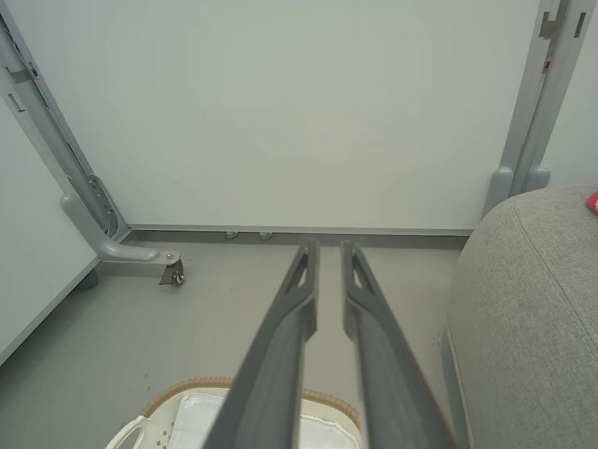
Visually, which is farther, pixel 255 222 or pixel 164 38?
pixel 255 222

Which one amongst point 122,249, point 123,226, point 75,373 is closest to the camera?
point 75,373

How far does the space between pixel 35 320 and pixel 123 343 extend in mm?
166

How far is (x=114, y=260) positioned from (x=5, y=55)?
18.01 inches

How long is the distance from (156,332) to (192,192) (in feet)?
1.118

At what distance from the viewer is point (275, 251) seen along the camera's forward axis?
0.824 m

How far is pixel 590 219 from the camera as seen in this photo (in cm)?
27.3

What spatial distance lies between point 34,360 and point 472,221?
3.171 feet

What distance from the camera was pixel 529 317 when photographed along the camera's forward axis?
0.246 meters

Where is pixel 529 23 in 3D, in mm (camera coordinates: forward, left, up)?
(484, -367, 323)

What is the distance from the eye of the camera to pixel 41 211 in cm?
66.2

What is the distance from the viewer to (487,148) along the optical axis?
1.927 ft

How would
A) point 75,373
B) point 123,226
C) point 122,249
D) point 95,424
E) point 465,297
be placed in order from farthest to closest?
point 123,226 > point 122,249 > point 75,373 > point 95,424 > point 465,297

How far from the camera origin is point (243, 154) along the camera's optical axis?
715 mm

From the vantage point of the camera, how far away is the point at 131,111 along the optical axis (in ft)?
2.342

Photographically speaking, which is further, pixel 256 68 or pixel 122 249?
pixel 122 249

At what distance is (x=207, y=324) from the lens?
65.2 cm

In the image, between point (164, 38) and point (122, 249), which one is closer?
point (164, 38)

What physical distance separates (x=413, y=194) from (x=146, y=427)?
24.32 inches

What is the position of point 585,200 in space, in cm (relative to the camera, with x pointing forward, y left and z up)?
(30.0, -29.7, 2.6)

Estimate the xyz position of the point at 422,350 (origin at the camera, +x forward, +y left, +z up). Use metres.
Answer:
(0.519, -0.216, -0.221)

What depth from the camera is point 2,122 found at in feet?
1.991

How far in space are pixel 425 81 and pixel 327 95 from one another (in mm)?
176
